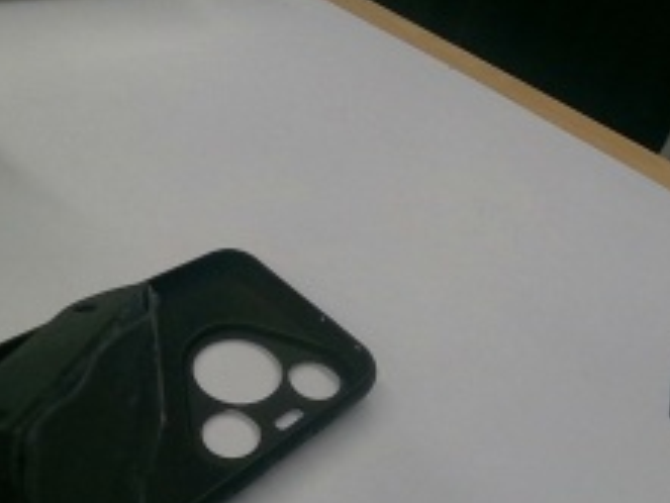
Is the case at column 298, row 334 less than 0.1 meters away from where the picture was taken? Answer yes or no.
No.
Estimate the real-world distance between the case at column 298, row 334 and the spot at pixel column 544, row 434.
Approximately 9.4 centimeters.
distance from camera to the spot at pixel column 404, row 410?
Approximately 22.1 centimeters.
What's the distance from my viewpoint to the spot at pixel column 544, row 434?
Approximately 22.7 centimeters.
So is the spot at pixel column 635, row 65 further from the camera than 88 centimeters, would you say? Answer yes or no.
Yes.
